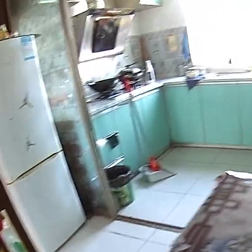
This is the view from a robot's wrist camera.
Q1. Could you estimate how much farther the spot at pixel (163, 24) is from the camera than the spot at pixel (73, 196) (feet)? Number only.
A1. 4.4

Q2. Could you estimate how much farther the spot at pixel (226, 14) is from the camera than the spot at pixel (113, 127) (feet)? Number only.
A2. 1.5

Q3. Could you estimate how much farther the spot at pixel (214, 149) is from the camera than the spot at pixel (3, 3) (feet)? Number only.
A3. 2.6

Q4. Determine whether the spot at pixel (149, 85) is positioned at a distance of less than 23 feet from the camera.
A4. Yes.

